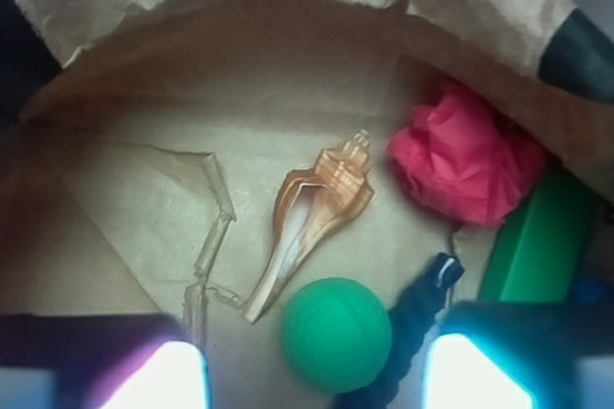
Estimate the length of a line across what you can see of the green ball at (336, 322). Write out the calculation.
Physical span ≈ 3.9 cm
Endpoints: (336, 278), (336, 394)
Span in the image = 394 - 278 = 116 px
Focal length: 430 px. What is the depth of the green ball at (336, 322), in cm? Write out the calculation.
Depth = focal length · physical span / span in the image = 430 · 3.9 / 116 = 14.5 cm
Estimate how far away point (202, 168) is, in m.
0.185
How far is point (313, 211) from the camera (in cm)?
16.8
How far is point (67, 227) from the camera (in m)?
0.176
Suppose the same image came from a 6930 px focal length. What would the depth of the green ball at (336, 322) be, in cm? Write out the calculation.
Depth = focal length · physical span / span in the image = 6930 · 3.9 / 116 = 233.0 cm
